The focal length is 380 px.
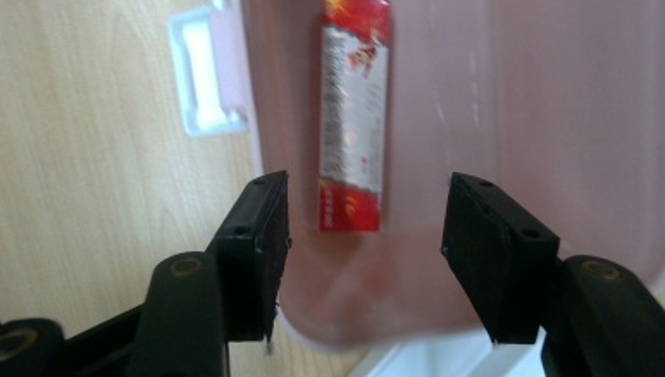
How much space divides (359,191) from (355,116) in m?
0.047

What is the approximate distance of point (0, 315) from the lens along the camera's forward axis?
25.3cm

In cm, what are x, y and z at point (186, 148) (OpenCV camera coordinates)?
(-9.7, -2.6, 24.8)

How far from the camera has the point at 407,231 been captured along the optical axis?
0.268 metres

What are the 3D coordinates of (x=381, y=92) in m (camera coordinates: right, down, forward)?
(0.030, -0.059, 0.230)

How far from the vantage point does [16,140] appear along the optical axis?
23.7cm

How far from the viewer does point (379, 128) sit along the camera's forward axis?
23.4 cm

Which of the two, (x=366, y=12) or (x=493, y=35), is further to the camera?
(x=493, y=35)

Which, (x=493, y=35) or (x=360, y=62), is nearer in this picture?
(x=360, y=62)

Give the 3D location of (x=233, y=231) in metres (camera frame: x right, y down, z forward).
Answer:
(-0.020, 0.009, 0.075)

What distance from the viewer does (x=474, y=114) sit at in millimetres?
259

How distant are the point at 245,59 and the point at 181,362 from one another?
0.096 m

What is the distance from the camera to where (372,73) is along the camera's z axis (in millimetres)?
227

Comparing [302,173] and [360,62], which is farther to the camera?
[302,173]

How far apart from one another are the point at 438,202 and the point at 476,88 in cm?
8.3

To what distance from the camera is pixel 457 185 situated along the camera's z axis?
0.322ft

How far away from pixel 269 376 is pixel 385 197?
0.159m

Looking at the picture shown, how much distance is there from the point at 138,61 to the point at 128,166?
6.9 centimetres

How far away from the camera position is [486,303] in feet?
0.270

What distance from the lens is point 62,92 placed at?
23.6cm
